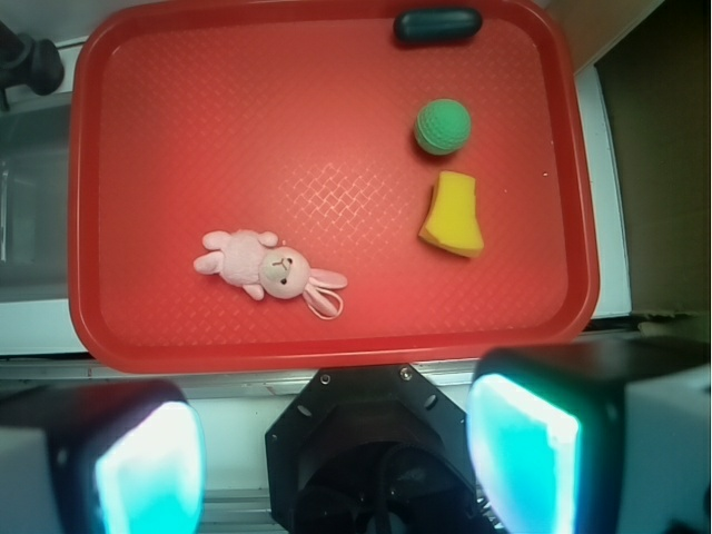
Camera-to-spot at <268, 56> range? Maybe 30.5 centimetres.
How far does the camera sit from the spot at <36, 53>? Approximately 28.7 centimetres.
For this image, determine the depth of the spot at <139, 326>. About 28.9 centimetres from the camera.
Tell me how far into the scene the spot at <85, 253> sits, measured from the camera. Approximately 28.2 centimetres.
